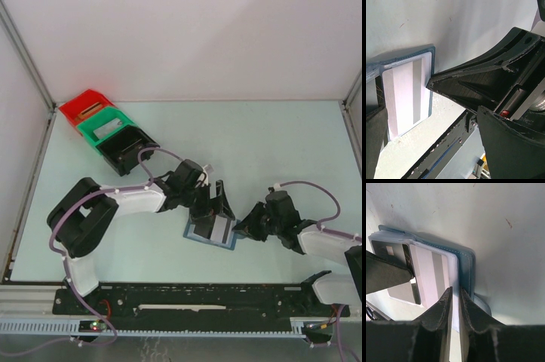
From the lens, the open card holder at (433, 63) is about 0.193 meters away.
Taking depth into account, point (421, 110) and the open card holder at (433, 63) are 0.063 meters apart.
Point (420, 101) appears at a camera distance of 0.195 meters.
Behind point (391, 133), at a greater camera distance, sits point (421, 110), by 0.036 meters.
The photo places point (499, 37) at a depth of 0.339 meters.
Seen from the camera, point (369, 43) lies at a depth of 0.119 meters.
Looking at point (480, 92) and point (525, 125), the camera sits closer to point (480, 92).
The distance separating point (480, 92) and point (369, 43) is roughly 0.123 meters.
